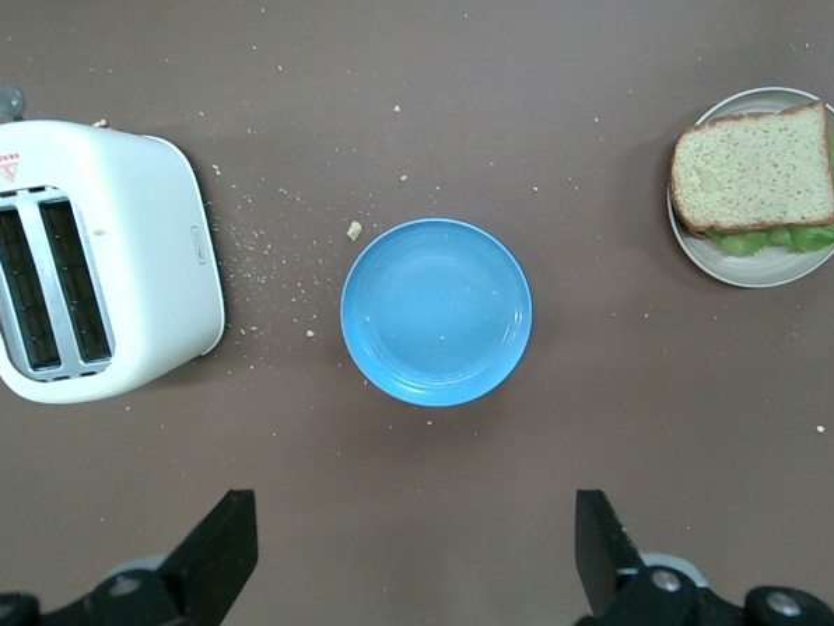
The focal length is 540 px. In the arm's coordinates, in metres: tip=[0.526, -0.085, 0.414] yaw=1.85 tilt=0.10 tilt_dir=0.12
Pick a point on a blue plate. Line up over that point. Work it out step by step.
Blue plate: at (437, 300)
Where the gripper would land: (448, 281)
Gap right in the picture ~ -0.013 m
Gap up in the picture ~ -0.020 m
Picture right, in the arm's axes = (cos(yaw), sin(yaw)) = (cos(1.85), sin(1.85)) = (-0.276, 0.961)
Picture up, in the arm's axes = (-sin(yaw), cos(yaw)) = (-0.961, -0.276)
Move = gap right * picture right + gap up * picture up = -0.013 * (-0.276, 0.961) + (-0.020) * (-0.961, -0.276) = (0.023, -0.007) m
New position = tip + move = (0.526, -0.085) + (0.023, -0.007) = (0.549, -0.092) m
Distance to move = sqrt(0.023**2 + (-0.007)**2) = 0.024 m
Already lined up (within 0.02 m)? 0.024 >= 0.02, so no
